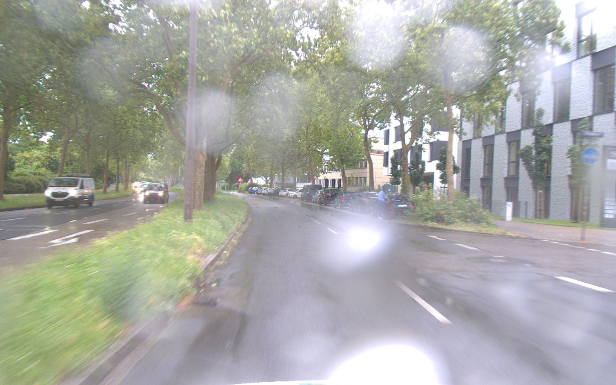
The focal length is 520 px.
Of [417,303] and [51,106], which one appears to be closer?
[417,303]

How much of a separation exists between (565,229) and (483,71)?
8848 millimetres

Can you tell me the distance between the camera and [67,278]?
5.96 meters

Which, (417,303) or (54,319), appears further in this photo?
(417,303)

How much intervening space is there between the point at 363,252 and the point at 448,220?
35.1 ft

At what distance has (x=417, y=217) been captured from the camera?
2516 centimetres

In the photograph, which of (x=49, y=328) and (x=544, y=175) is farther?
(x=544, y=175)

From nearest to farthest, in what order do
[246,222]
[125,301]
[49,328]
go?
1. [49,328]
2. [125,301]
3. [246,222]

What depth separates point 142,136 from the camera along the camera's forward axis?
59.7 m

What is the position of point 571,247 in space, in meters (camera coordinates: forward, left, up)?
(15.16, -7.55, -1.62)

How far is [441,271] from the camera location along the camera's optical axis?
10245 millimetres

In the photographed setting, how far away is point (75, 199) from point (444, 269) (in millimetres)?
28956

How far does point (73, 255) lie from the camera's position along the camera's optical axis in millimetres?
8060

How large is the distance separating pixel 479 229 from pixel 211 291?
14891 mm

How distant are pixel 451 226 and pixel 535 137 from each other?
44.9 ft

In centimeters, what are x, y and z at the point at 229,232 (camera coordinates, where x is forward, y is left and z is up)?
(1536, 247, -121)

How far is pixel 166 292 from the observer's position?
668cm

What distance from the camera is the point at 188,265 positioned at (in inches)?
321

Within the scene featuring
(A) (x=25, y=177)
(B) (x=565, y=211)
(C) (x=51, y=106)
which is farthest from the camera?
(A) (x=25, y=177)

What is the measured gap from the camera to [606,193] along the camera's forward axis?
81.7 ft

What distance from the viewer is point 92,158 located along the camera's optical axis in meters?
67.4

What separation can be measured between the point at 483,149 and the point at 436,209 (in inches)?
1018

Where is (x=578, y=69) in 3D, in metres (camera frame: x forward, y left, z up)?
(34.02, -17.43, 7.51)
